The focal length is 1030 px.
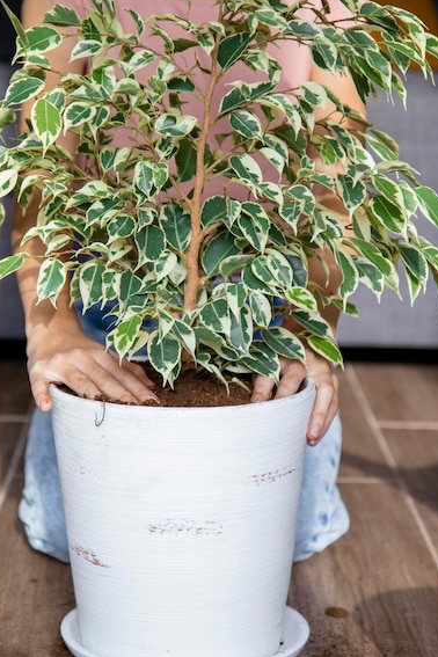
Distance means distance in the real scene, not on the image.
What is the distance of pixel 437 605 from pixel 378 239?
526mm

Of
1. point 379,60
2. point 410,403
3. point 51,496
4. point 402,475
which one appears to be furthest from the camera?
point 410,403

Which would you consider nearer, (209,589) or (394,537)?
(209,589)

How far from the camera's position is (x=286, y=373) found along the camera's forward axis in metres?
1.08

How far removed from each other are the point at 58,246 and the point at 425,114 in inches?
55.7

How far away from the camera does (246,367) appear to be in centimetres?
108

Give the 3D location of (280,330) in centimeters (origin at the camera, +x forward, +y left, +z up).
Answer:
(105, -6, 0)

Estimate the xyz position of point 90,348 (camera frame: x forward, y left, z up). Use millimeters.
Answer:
(1090, 136, -21)

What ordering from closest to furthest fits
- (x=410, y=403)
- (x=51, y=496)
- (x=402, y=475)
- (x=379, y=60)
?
(x=379, y=60)
(x=51, y=496)
(x=402, y=475)
(x=410, y=403)

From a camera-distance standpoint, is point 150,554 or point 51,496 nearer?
point 150,554

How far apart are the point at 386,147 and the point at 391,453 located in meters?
1.00

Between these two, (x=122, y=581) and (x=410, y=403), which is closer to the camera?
(x=122, y=581)

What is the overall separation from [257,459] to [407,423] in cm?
112

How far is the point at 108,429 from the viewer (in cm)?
99

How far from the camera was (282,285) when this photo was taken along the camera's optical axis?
97 cm

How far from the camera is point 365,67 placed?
0.95 metres

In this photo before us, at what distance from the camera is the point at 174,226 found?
1022 mm

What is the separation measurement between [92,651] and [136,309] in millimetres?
394

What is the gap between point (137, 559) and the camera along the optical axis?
1.02m

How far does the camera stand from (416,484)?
1754 mm

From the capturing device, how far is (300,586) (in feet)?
4.52

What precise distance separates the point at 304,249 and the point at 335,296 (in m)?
0.07

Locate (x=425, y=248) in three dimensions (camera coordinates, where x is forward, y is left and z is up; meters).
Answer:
(0.99, -0.20, 0.08)
